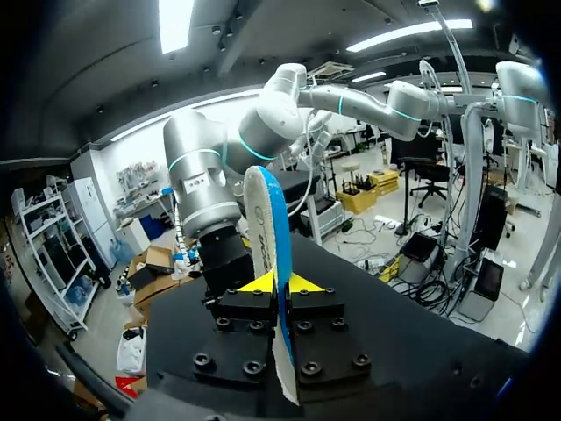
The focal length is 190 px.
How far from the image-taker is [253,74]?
12.638ft

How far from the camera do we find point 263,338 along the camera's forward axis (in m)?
0.06

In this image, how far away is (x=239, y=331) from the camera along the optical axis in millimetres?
64

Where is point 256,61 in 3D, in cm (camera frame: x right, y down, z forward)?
(-67.4, -372.9, 370.7)

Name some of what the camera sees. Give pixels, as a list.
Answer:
- insole (262, 229)

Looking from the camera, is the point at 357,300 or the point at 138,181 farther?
the point at 138,181

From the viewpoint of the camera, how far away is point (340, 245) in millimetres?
1779

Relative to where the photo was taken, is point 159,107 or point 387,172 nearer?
point 387,172

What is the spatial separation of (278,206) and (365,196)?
2372 mm

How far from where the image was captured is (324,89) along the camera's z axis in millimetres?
471

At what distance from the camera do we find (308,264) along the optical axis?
1.837 feet

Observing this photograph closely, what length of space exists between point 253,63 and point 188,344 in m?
5.33

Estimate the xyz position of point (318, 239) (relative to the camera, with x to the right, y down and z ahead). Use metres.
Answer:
(0.350, 0.329, 1.753)

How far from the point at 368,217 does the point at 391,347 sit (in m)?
2.02

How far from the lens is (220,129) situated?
31.0 cm

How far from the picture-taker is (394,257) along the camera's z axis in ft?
4.50

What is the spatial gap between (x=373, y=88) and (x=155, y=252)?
7.17m

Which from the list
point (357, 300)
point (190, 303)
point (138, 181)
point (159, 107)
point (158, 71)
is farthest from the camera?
point (138, 181)
